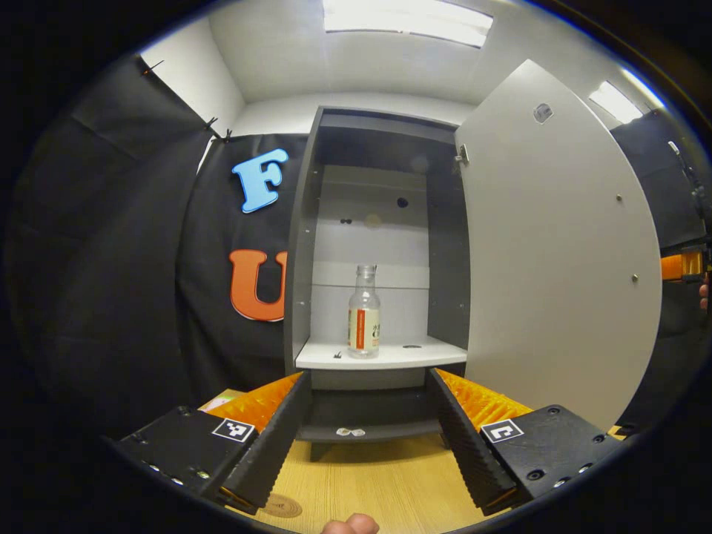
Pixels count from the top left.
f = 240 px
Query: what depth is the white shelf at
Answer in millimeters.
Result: 430
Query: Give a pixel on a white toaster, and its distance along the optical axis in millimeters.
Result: Can't see any white toaster.
